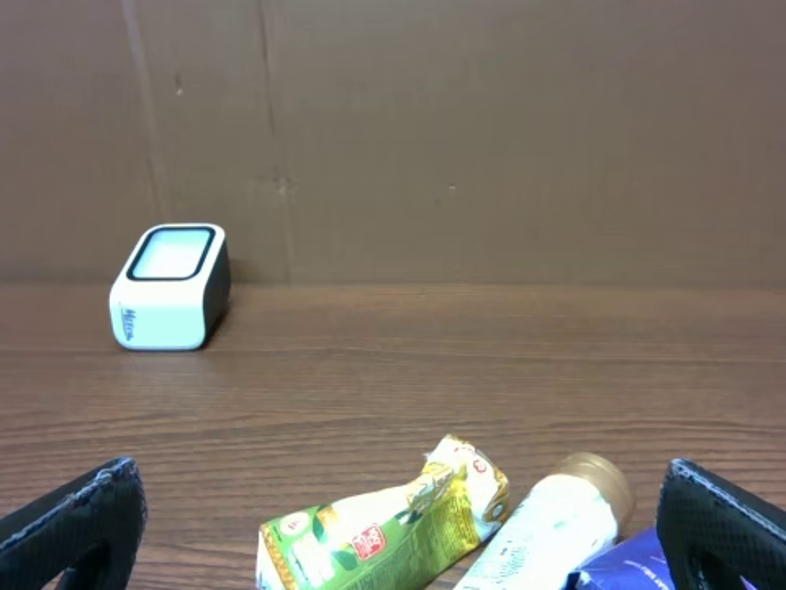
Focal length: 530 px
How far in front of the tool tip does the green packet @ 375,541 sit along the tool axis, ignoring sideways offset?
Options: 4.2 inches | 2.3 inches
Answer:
4.2 inches
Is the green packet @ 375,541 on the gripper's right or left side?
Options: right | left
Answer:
left
